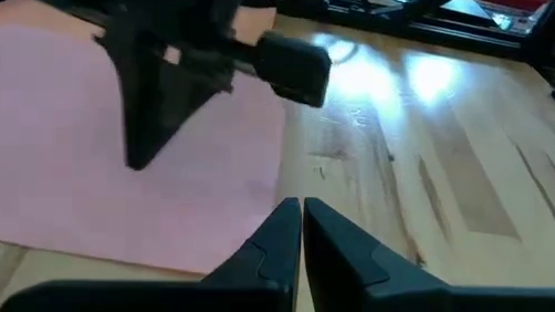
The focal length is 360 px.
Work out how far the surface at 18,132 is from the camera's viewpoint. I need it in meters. It's 0.271 m away.
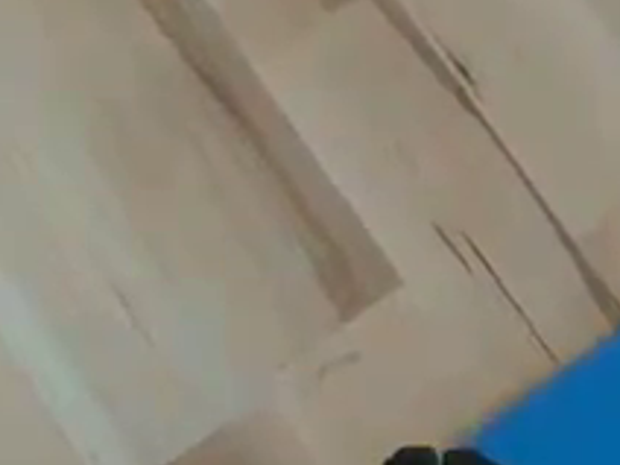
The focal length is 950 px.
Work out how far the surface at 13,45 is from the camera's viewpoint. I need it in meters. It's 0.241 m away.
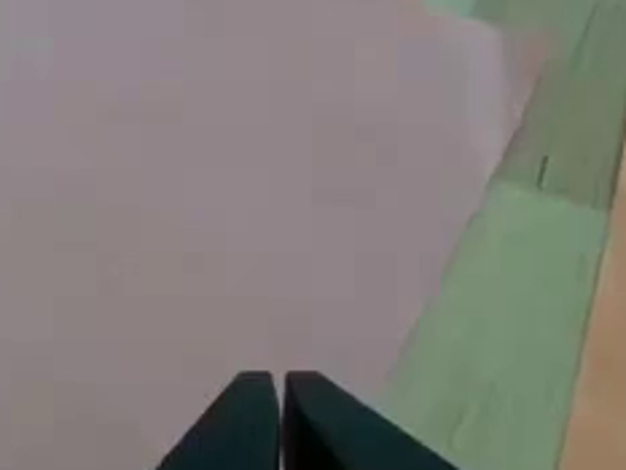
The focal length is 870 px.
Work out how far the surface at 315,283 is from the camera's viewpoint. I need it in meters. It's 0.151 m away.
